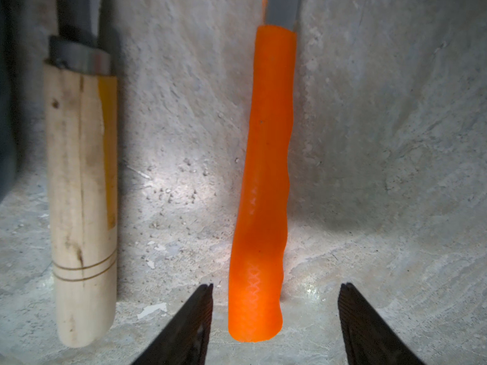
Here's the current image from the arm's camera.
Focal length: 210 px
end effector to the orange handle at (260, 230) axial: 0.8 cm.
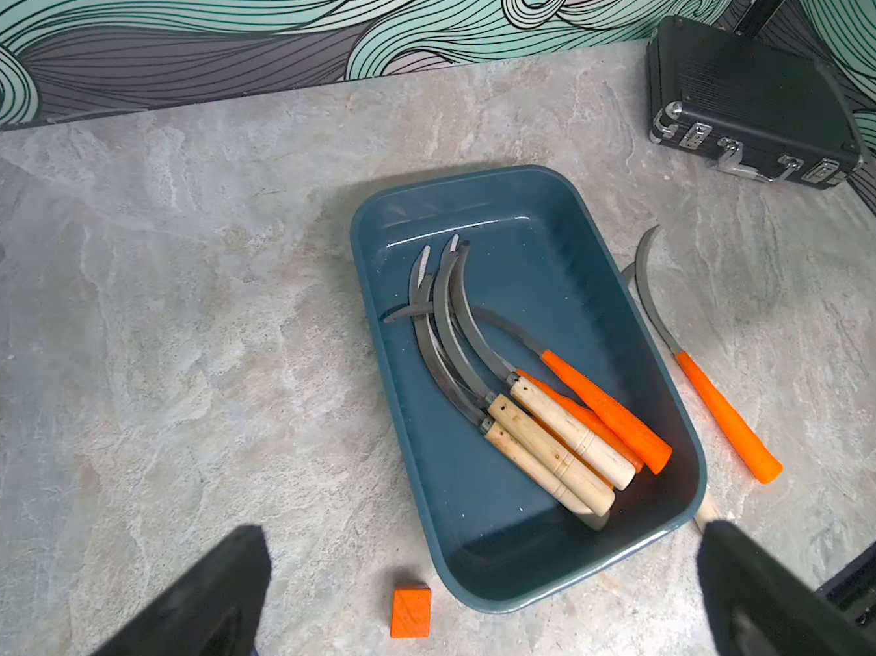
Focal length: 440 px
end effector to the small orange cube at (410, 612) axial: 12.8 cm.
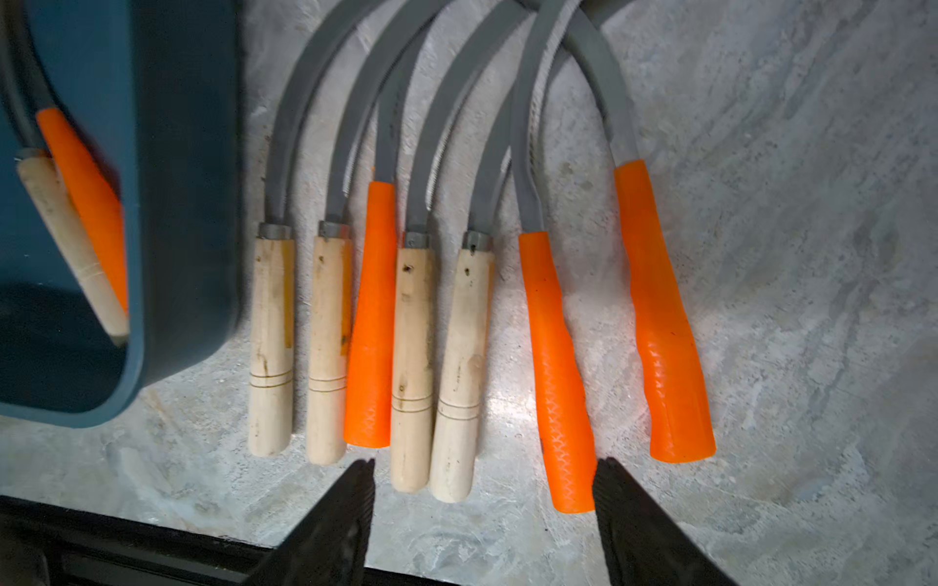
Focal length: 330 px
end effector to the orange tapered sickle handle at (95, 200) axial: 14.6 cm.
